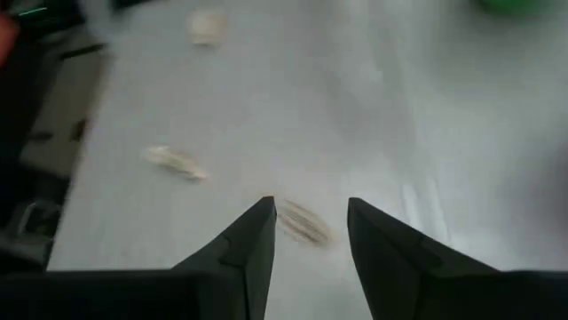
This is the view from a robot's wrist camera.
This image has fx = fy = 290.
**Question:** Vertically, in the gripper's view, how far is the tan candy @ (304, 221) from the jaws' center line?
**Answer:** 110 mm down

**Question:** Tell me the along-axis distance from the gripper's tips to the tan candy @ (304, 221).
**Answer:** about 164 mm

